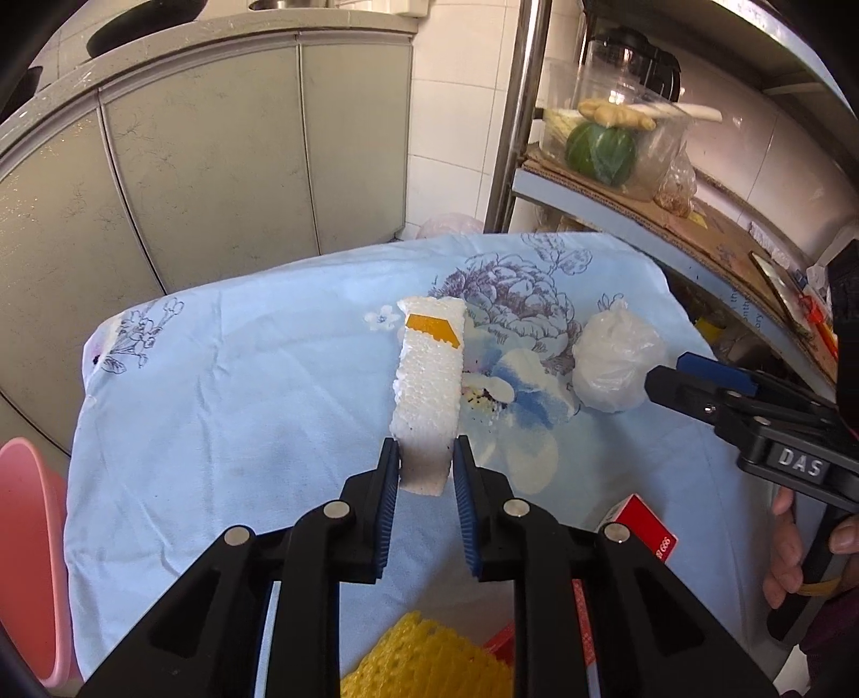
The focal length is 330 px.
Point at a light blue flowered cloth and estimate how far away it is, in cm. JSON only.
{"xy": [234, 401], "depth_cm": 16.9}
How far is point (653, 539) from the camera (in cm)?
11.5
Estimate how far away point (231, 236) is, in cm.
54.3
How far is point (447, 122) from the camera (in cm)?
72.5
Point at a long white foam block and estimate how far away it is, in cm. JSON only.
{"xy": [428, 391], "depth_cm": 13.1}
